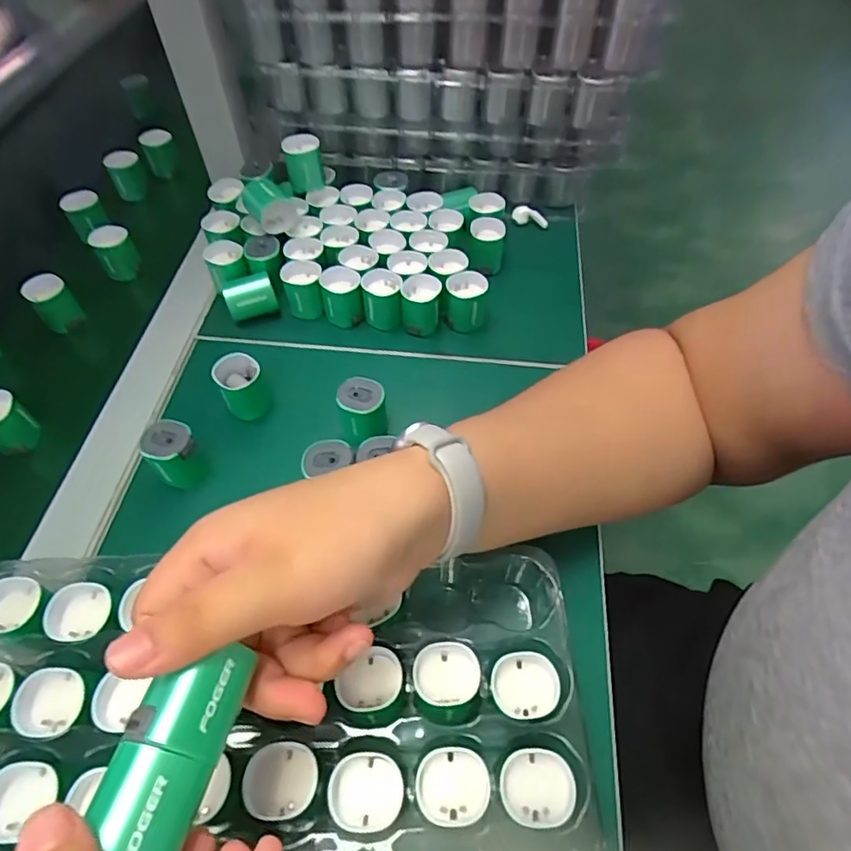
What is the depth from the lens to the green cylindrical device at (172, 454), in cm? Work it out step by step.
Edges: (173, 420), (173, 487)
True size parallel to the image plane ≈ 4.2 cm
Size in pixels = 487 − 420 = 67 px
Focal length ≈ 560 px
Depth = focal length × true size / size in pixels = 560 × 4.2 / 67 = 35.1 cm
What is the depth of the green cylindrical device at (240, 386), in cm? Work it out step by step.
Edges: (226, 354), (259, 419)
True size parallel to the image plane ≈ 4.9 cm
Size in pixels = √((259 − 226)² + (419 − 354)²) = 73 px
Depth = focal length × true size / size in pixels = 560 × 4.9 / 73 = 37.6 cm
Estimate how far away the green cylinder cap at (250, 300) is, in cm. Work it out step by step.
Edges: (226, 305), (274, 290)
True size parallel to the image plane ≈ 3.9 cm
Size in pixels = √((274 − 226)² + (305 − 290)²) = 50 px
Depth = focal length × true size / size in pixels = 560 × 3.9 / 50 = 43.7 cm
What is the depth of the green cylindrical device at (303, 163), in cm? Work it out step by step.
Edges: (297, 133), (311, 191)
True size parallel to the image plane ≈ 5.0 cm
Size in pixels = √((311 − 297)² + (191 − 133)²) = 60 px
Depth = focal length × true size / size in pixels = 560 × 5.0 / 60 = 46.7 cm
